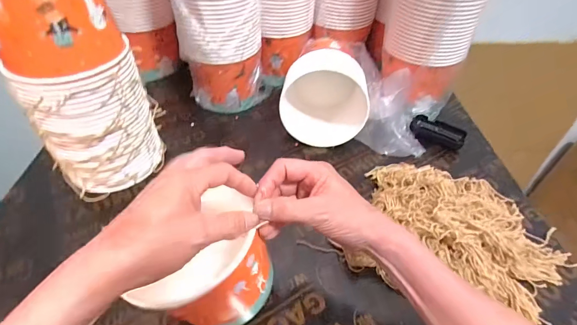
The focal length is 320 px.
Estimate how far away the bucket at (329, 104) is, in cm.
64.9
